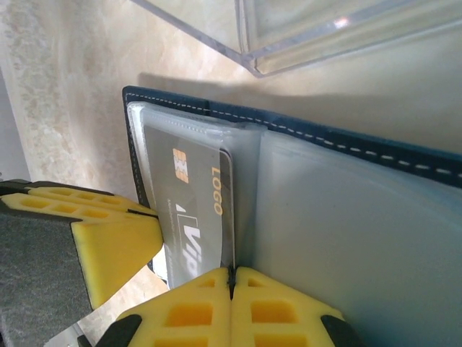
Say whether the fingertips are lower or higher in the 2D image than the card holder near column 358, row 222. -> lower
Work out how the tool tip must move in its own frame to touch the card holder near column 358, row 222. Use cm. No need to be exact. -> 3 to the right, 4 up and 2 back
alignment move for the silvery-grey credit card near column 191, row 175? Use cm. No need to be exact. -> 1 to the left and 3 up
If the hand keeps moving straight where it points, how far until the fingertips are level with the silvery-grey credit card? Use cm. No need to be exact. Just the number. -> 2
